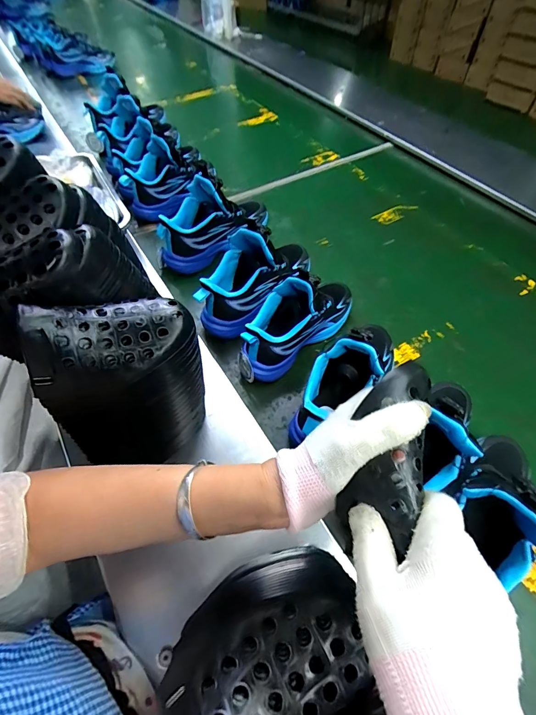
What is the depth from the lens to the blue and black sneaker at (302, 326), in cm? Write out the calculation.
Edges: (241, 374), (348, 288)
Real size across the line of sight ~ 21.7 cm
Apparent size = sqrt((348 - 241)**2 + (374 - 288)**2) = 137 px
Focal length ~ 350 px
Distance from the camera = focal length * real size / apparent size = 350 * 21.7 / 137 = 55.4 cm
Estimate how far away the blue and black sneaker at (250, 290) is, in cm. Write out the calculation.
Edges: (205, 330), (298, 245)
Real size across the line of sight ~ 21.6 cm
Apparent size = sqrt((298 - 205)**2 + (330 - 245)**2) = 126 px
Distance from the camera = focal length * real size / apparent size = 350 * 21.6 / 126 = 60.0 cm
